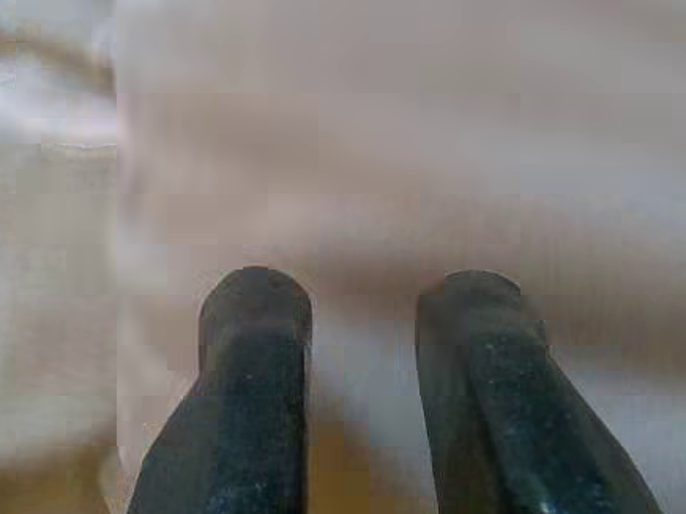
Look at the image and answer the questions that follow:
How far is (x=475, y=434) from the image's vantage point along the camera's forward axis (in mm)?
66

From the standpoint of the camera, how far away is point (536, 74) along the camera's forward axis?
4.45 inches

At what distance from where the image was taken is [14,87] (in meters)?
0.229

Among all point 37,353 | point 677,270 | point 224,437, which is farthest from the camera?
point 37,353

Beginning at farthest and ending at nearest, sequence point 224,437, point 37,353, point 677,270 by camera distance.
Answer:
1. point 37,353
2. point 677,270
3. point 224,437

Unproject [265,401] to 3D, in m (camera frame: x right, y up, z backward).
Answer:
(-0.008, -0.015, -0.064)

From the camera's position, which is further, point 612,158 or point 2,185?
point 2,185

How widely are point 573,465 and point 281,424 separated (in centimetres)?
2.8

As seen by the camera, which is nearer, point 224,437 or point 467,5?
point 224,437

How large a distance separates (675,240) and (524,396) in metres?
0.052

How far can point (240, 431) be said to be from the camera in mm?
60

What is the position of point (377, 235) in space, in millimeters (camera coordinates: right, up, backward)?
(6, 4, -114)

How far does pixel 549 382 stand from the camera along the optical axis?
6.6 cm

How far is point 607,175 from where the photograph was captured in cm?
10.6

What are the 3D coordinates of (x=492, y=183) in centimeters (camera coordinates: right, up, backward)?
(2.6, 1.3, -11.0)

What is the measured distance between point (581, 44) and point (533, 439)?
80 millimetres

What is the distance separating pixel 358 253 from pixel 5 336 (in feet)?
0.508

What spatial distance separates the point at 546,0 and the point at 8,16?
0.206 m

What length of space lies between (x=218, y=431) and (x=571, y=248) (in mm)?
69

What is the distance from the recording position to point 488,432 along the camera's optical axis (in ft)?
0.210

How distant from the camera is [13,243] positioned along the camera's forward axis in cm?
21.7

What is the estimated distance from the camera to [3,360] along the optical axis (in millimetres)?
211

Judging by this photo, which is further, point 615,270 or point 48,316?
point 48,316
